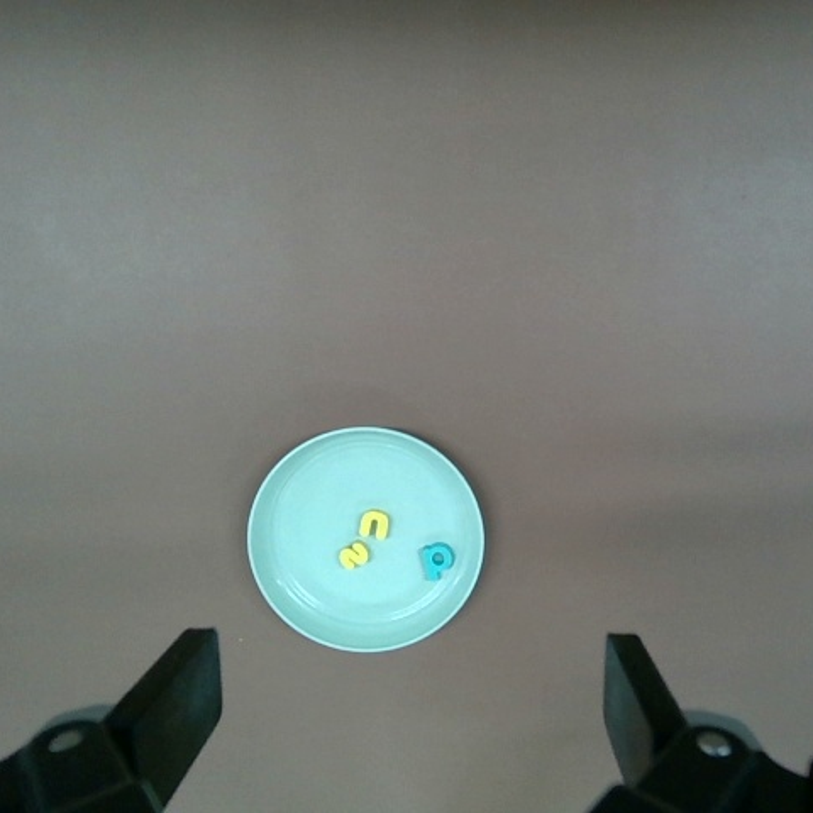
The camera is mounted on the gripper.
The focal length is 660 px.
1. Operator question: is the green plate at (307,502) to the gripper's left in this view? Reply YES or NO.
YES
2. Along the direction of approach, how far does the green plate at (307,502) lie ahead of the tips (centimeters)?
Still 39.5 cm.
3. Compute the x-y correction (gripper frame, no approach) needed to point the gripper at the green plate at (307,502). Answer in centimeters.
It's 11.8 cm left and 6.6 cm down.
